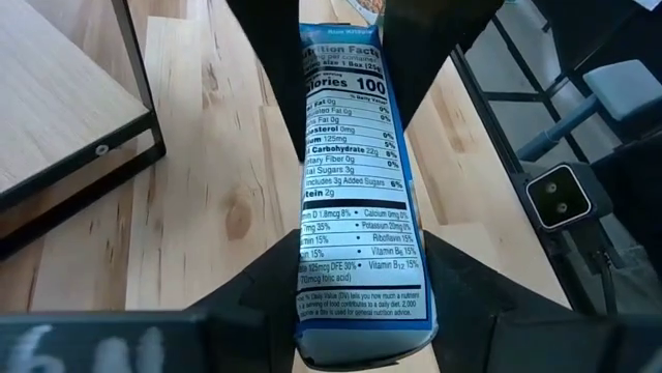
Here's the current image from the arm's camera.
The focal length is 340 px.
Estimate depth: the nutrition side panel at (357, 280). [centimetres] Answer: ~8.4 cm
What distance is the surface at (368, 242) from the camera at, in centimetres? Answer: ~8.9 cm
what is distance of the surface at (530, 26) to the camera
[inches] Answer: ~89.3 in
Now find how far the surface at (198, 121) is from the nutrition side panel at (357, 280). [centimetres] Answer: ~21.8 cm
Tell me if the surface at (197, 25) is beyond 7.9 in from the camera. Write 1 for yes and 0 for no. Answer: 1
